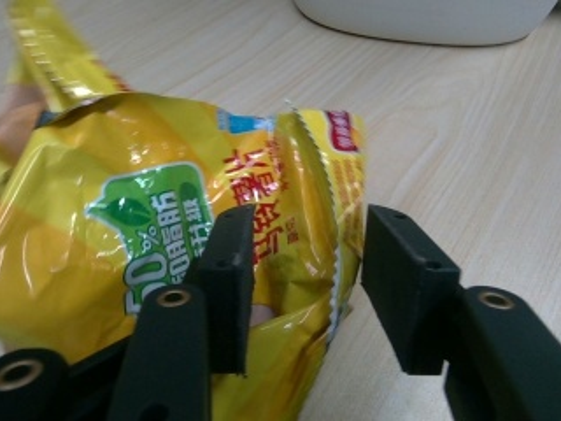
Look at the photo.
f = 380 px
Q1. camera to the point at [220, 318] distance pls
A1. 7.1 cm

Q2. which one closer to camera, the point at [402, 227] or the point at [239, 69]?
A2. The point at [402, 227]

Q3. Depth check: is the point at [412, 153] in front of the point at [540, 341] from the camera's point of view?
A3. No

Q4. Taking depth into account, what's the distance between the point at [281, 90] and the point at [428, 27]?
A4. 10.3 cm

Q5. Tell me the distance from the viewpoint to the point at [428, 27].
A5. 23.8 cm

Q6. What's the camera depth reading for the point at [281, 90]?
A6. 22.6 cm

Q7. Based on this photo, what's the distance between the point at [402, 227] and the point at [220, 318]?
A7. 4.6 cm

